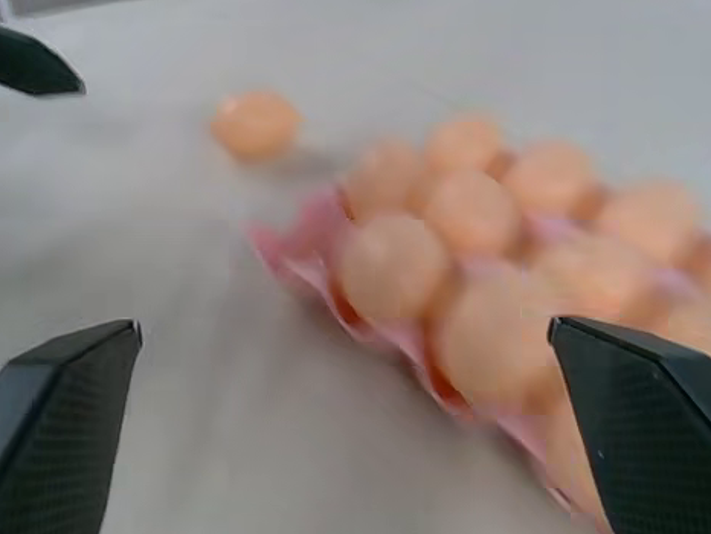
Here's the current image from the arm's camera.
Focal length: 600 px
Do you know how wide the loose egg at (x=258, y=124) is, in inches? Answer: 2.0 in
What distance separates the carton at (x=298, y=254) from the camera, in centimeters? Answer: 24.7 cm
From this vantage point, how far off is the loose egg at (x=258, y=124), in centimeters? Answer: 32.3 cm
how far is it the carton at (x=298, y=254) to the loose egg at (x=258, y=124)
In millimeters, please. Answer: 110 mm
